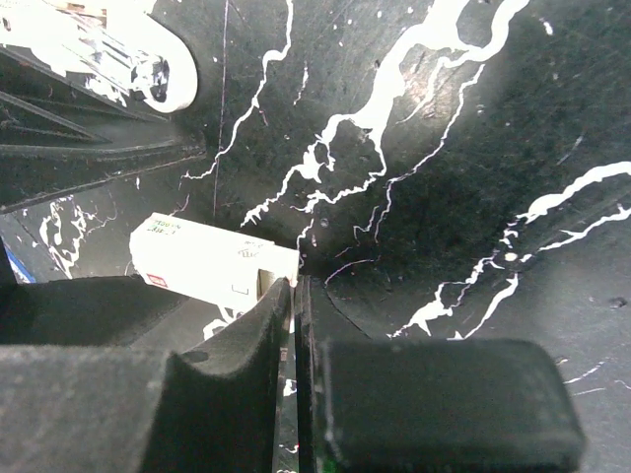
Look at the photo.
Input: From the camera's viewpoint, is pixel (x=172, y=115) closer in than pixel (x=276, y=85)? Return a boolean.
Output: False
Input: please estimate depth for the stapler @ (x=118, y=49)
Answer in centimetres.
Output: 13.7cm
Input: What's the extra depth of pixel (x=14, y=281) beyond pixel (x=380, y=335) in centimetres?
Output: 2.4cm
